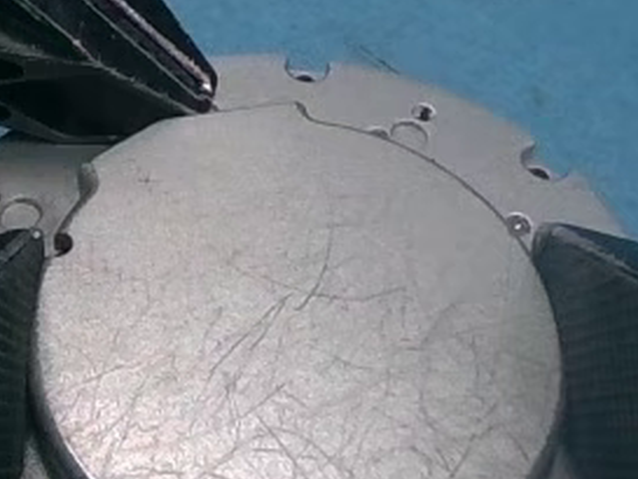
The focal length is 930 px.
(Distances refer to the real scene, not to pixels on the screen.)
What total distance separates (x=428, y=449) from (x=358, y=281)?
0.063 feet

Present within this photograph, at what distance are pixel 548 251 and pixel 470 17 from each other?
0.317 feet

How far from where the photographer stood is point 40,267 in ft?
0.319

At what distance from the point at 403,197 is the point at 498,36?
0.302 ft

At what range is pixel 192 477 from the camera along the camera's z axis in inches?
3.40

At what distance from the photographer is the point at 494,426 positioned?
94mm

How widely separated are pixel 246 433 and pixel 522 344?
0.100 feet

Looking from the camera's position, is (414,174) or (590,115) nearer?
(414,174)

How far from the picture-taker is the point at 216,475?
3.43 inches

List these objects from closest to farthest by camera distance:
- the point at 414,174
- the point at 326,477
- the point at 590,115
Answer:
the point at 326,477, the point at 414,174, the point at 590,115

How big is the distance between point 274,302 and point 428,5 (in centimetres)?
11.2

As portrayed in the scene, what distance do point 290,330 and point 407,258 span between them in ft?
0.053

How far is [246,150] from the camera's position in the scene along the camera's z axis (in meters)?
0.109

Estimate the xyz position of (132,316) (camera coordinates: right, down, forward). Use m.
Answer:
(-0.019, 0.008, 0.096)

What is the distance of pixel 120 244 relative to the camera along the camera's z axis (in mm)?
100

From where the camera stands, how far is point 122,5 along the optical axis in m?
0.112

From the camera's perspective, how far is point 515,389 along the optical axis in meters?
0.097

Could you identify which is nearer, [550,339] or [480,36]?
[550,339]

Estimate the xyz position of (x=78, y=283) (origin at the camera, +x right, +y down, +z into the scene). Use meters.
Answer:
(-0.026, 0.005, 0.097)

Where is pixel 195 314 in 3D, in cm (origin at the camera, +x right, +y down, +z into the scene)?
(-1.3, 0.8, 9.7)

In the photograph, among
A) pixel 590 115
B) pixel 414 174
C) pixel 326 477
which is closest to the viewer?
pixel 326 477

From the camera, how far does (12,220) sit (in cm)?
10.4

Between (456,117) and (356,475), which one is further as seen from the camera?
(456,117)
